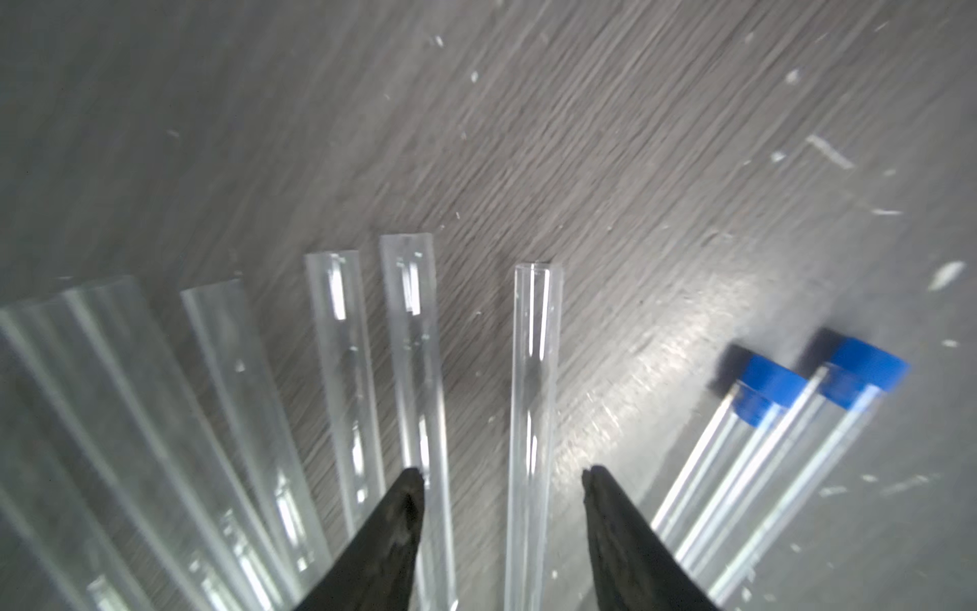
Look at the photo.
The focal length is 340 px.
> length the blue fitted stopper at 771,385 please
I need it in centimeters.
2.0 cm
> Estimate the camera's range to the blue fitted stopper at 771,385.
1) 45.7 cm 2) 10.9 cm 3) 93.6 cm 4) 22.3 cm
2
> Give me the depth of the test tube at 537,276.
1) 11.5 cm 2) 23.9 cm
1
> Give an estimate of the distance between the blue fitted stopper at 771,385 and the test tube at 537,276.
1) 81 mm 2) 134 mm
1
